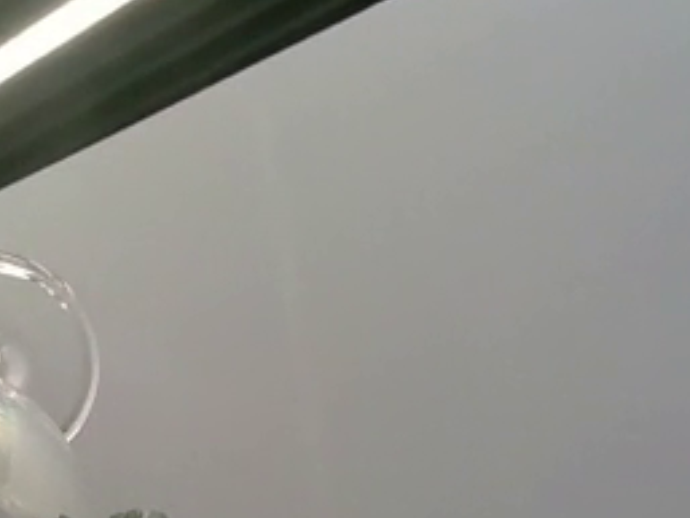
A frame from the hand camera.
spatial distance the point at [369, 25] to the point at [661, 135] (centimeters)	22.2
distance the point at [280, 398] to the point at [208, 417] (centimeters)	6.6
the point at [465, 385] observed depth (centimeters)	68.7
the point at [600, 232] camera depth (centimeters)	66.4
